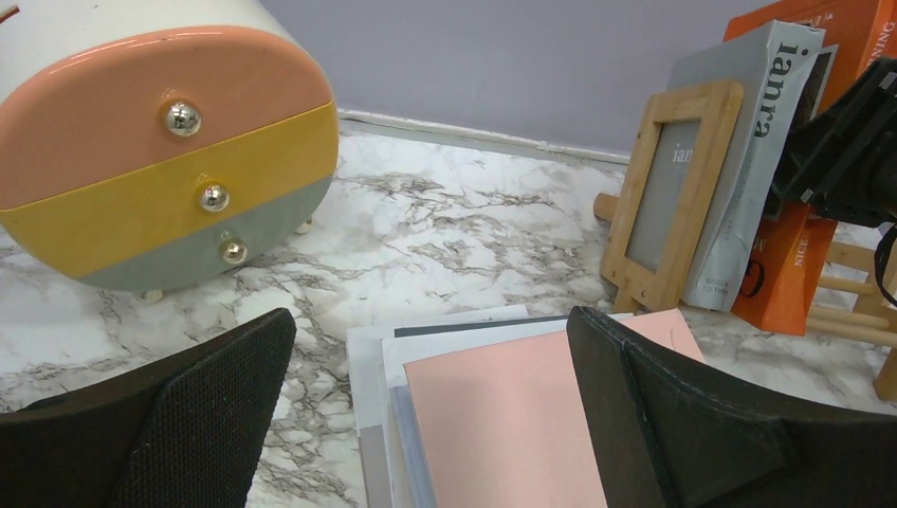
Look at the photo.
Sideways distance, fingertips to the grey book at (767,58)? Round it. Say it as you would aloud. twenty-five centimetres right
How far forward until the jaws are level with the grey book at (767,58)? Round it. Say it as you would aloud. twenty-five centimetres
